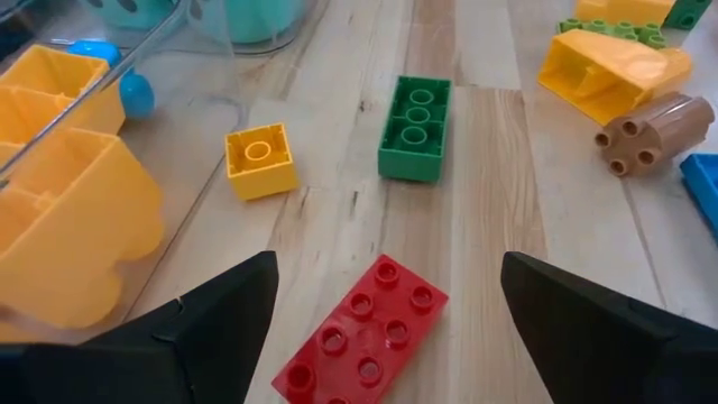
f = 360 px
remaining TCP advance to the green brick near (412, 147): 8.9 cm
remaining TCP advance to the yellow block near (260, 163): 8.5 cm
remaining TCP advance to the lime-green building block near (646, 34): 16.3 cm
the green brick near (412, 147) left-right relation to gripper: right
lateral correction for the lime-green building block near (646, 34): right 17.5 cm
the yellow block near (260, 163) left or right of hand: left
